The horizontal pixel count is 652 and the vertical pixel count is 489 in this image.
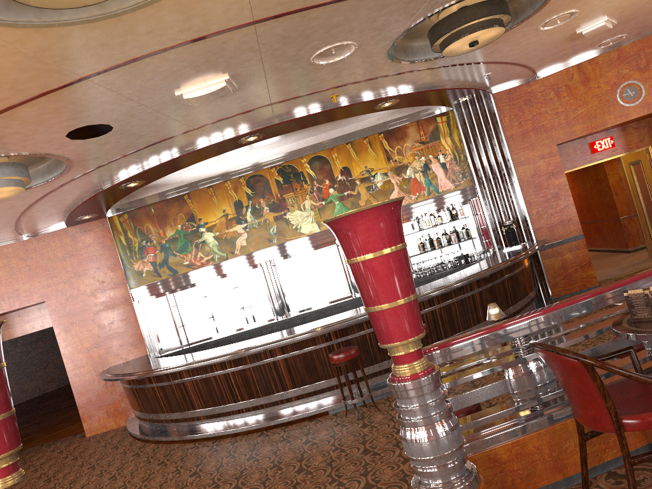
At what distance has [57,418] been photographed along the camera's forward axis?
13.1 metres

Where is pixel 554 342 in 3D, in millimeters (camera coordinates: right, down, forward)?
(1202, 475, 2965)

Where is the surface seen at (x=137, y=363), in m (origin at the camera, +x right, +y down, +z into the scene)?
(-2.95, 1.74, 8.86)

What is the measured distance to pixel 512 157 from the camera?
9269mm

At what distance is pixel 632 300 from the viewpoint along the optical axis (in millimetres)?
2766

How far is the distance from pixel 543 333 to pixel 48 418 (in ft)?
44.5

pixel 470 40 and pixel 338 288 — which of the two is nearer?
pixel 470 40

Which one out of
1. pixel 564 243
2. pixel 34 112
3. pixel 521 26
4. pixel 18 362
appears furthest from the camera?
pixel 18 362

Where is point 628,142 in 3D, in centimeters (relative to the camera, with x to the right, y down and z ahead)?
(514, -187, 961)

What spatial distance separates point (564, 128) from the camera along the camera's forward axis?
9144mm

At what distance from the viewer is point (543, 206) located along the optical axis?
926 cm

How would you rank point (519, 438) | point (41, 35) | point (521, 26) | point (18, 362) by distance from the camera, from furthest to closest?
point (18, 362), point (521, 26), point (41, 35), point (519, 438)

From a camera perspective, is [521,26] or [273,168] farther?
[273,168]

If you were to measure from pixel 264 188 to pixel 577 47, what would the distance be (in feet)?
17.3

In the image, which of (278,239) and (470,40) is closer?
(470,40)

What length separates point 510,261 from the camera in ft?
25.0

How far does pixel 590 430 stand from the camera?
2877 mm

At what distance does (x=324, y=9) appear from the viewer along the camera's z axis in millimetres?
4180

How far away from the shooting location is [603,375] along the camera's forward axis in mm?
2954

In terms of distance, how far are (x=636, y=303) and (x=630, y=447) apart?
0.77 meters

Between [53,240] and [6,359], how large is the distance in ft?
38.0

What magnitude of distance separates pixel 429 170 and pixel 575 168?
2500 millimetres

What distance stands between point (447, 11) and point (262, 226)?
5206 mm
